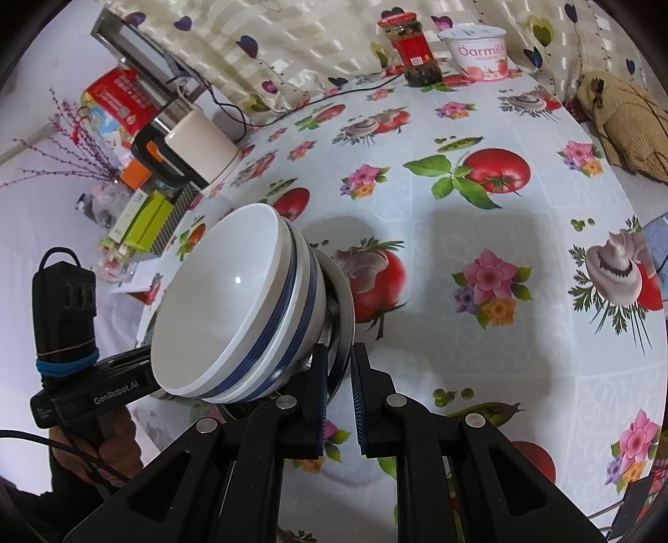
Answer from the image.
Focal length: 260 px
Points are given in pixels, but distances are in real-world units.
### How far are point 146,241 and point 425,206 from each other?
The distance is about 65.3 cm.

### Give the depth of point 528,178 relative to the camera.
The camera is 16.3 cm from point 528,178.

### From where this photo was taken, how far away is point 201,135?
43.7 cm from the camera.

